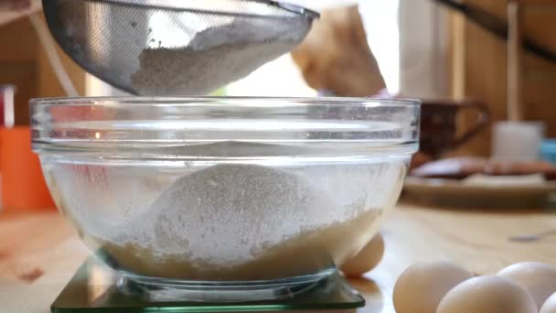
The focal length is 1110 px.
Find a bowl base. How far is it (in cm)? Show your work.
Location: (219, 288)
Edges: (119, 288), (335, 274)
Span in pixels = sqrt((335 - 119)**2 + (288 - 274)**2) = 216 px
Real span ~ 12.4 cm
Depth = focal length * real span / span in pixels = 1110 * 12.4 / 216 = 63.7 cm
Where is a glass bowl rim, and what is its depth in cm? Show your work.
Location: (224, 99)
Edges: (29, 102), (419, 102)
Span in pixels = 419 - 29 = 390 px
Real span ~ 22.1 cm
Depth = focal length * real span / span in pixels = 1110 * 22.1 / 390 = 62.9 cm
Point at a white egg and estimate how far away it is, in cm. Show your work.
Location: (365, 258)
Edges: (347, 275), (383, 241)
Span in pixels = sqrt((383 - 347)**2 + (275 - 241)**2) = 50 px
Real span ~ 3.4 cm
Depth = focal length * real span / span in pixels = 1110 * 3.4 / 50 = 75.5 cm
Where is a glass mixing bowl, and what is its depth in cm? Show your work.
Location: (226, 186)
Edges: (48, 183), (401, 183)
Span in pixels = 401 - 48 = 353 px
Real span ~ 20.0 cm
Depth = focal length * real span / span in pixels = 1110 * 20.0 / 353 = 62.9 cm
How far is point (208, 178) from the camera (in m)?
0.614
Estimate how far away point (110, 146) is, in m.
0.627
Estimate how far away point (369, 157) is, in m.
0.647
